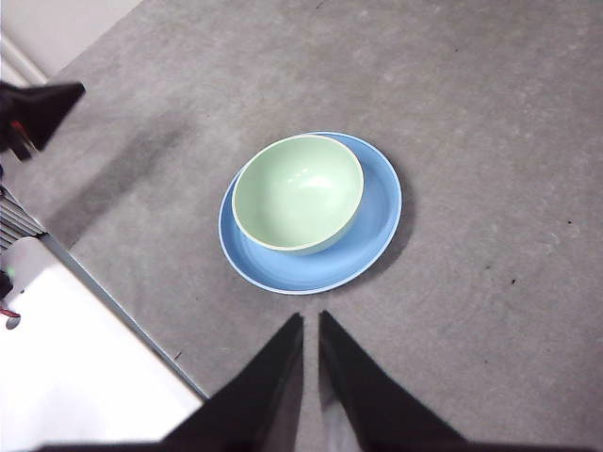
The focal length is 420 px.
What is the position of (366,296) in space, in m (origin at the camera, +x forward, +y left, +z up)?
(0.414, -0.056, -0.070)

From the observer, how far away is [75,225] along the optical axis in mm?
552

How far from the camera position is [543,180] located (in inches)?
16.86

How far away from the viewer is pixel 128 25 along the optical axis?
0.754 meters

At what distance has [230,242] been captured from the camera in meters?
0.462

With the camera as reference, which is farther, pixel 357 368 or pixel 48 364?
pixel 48 364

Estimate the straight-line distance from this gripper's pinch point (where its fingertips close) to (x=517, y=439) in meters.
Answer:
0.296

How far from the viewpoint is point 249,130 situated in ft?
1.847

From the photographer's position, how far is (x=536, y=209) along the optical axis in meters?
0.415

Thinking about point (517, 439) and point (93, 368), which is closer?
point (517, 439)

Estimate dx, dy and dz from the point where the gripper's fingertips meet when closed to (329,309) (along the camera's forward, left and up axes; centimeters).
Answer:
(29.4, -1.9, -5.4)

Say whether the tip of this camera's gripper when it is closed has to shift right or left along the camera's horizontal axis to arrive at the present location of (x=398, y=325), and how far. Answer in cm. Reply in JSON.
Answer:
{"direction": "right", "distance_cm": 8.1}

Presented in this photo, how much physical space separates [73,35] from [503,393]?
4.949 ft

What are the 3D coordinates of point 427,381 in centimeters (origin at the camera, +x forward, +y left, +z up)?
(36.5, -10.1, -13.5)

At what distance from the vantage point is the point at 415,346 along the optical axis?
381mm

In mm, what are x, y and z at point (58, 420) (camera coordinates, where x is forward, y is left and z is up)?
(427, 251, -197)

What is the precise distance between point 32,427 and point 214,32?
590 mm

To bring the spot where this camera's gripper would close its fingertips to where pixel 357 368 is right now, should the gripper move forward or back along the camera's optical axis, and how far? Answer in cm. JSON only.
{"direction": "back", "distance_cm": 3.5}

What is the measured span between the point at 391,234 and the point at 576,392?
0.648ft

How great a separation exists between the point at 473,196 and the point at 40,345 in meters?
0.498

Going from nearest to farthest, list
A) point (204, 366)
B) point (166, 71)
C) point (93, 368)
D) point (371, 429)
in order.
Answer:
point (371, 429) < point (204, 366) < point (93, 368) < point (166, 71)

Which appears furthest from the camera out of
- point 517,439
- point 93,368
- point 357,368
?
point 93,368

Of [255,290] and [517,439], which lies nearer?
[517,439]

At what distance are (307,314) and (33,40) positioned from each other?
1370 mm

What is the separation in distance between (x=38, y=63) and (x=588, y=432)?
1.624 metres

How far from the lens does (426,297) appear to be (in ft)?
1.310

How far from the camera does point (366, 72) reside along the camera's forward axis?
0.562 meters
